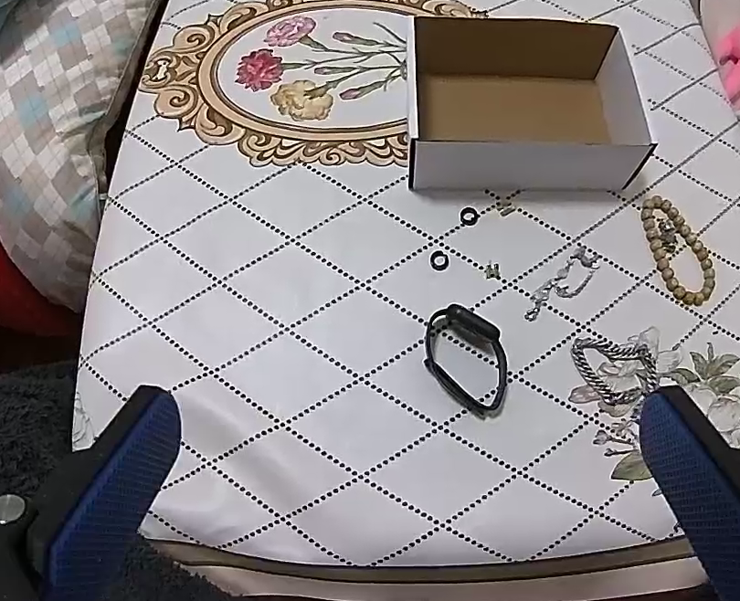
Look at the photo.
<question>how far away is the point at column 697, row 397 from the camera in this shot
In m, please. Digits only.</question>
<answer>0.364</answer>
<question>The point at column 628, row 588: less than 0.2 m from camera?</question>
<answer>no</answer>
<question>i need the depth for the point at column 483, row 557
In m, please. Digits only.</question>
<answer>0.341</answer>
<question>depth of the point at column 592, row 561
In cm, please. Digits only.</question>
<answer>34.2</answer>
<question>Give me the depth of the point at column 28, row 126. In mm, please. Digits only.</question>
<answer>419</answer>
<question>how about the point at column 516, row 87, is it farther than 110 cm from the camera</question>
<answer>no</answer>
